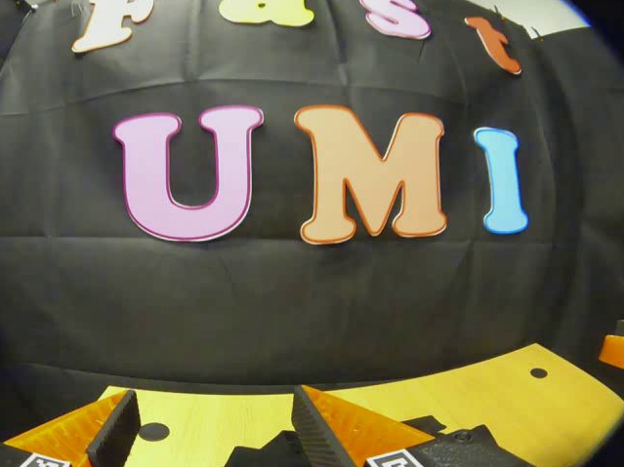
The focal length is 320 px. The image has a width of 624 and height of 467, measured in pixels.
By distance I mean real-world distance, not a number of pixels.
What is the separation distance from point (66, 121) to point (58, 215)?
252 millimetres

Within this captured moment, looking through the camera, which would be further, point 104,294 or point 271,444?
point 104,294

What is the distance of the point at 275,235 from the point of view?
1.851 ft

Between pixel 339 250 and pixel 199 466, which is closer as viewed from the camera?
pixel 199 466

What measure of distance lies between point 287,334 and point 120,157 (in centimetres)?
52.4

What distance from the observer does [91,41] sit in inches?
19.13

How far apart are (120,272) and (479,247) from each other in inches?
30.98

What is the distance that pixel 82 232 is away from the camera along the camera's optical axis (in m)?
0.484

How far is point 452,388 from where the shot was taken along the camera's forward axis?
515 mm

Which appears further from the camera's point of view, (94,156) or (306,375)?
(306,375)

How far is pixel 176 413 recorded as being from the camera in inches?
15.95

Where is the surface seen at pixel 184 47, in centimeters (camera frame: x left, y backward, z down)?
(24.1, -52.9, -48.1)

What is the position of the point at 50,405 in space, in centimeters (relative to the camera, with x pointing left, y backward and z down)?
(61.0, -44.5, 50.6)

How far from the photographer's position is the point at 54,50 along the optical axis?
0.459 meters

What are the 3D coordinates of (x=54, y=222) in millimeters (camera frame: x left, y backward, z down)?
(518, -469, -33)

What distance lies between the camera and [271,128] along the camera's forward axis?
0.556 meters

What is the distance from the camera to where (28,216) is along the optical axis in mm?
453

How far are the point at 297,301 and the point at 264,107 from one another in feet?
1.411

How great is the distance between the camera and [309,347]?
1.934 feet

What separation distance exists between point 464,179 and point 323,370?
55.9 cm

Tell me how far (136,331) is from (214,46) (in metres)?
0.720
